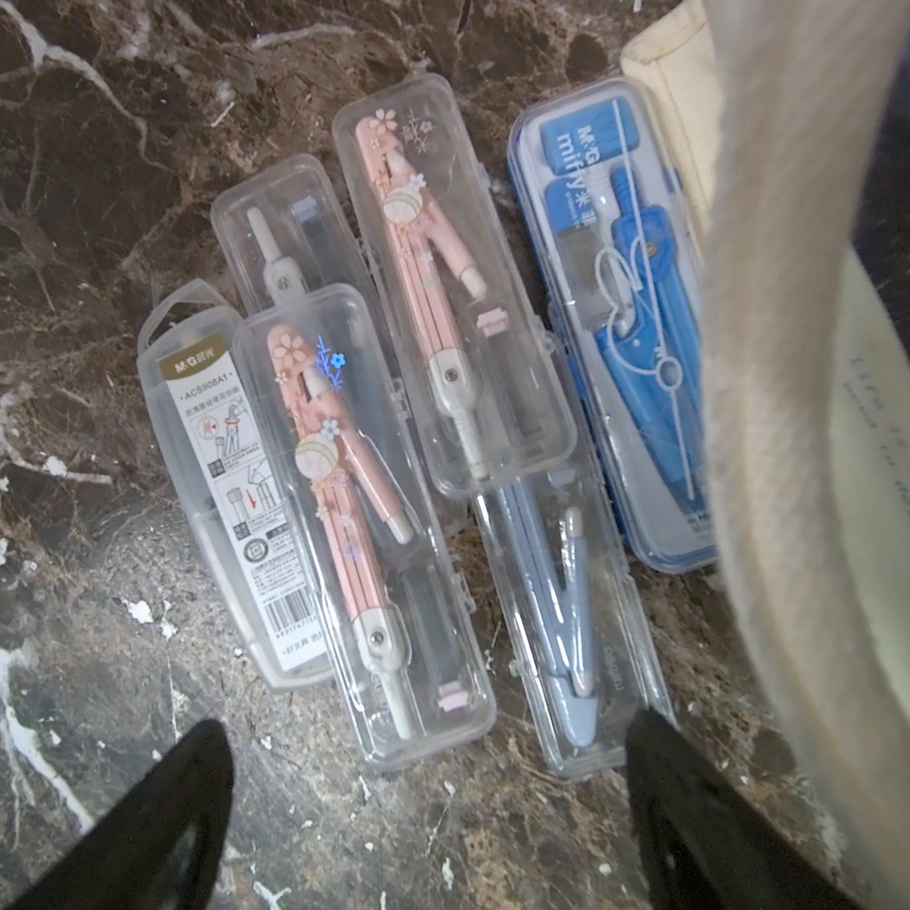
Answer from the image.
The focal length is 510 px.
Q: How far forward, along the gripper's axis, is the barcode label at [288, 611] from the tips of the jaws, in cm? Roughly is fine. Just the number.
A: 7
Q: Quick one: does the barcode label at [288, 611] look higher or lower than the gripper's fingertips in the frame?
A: higher
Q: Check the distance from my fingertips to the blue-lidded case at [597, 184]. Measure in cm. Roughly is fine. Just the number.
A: 17
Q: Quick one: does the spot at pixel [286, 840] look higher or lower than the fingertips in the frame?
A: lower
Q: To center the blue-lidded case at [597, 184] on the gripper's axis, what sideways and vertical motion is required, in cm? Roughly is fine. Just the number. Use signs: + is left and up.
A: (-6, 9)
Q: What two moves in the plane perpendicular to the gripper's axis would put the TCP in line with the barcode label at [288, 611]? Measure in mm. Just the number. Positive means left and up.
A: (48, -35)
